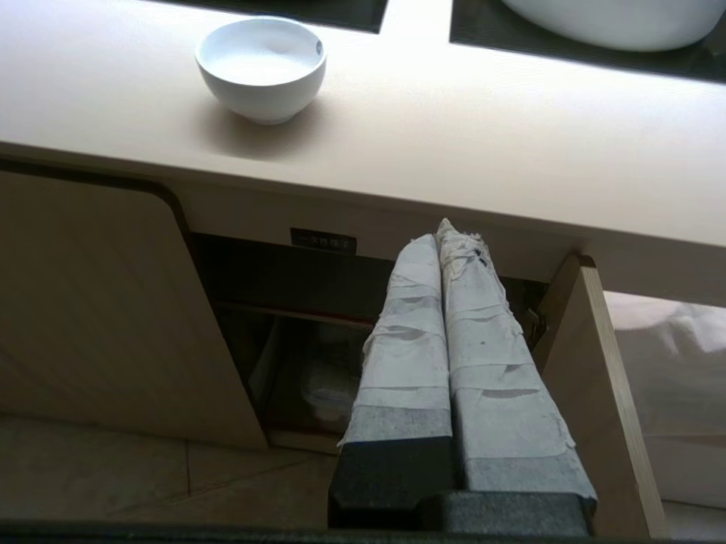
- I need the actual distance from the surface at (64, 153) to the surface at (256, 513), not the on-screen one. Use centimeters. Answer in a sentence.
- A straight line from the surface at (64, 153) to the surface at (256, 513) would be 93 centimeters long.
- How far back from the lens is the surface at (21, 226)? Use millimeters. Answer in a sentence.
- The camera sees the surface at (21, 226) at a depth of 543 millimeters.
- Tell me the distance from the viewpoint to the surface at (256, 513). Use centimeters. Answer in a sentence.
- The surface at (256, 513) has a depth from the camera of 111 centimeters.
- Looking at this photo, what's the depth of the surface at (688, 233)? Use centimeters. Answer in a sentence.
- The surface at (688, 233) has a depth from the camera of 41 centimeters.
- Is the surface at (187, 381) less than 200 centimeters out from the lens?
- Yes
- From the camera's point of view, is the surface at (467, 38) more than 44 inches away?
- No
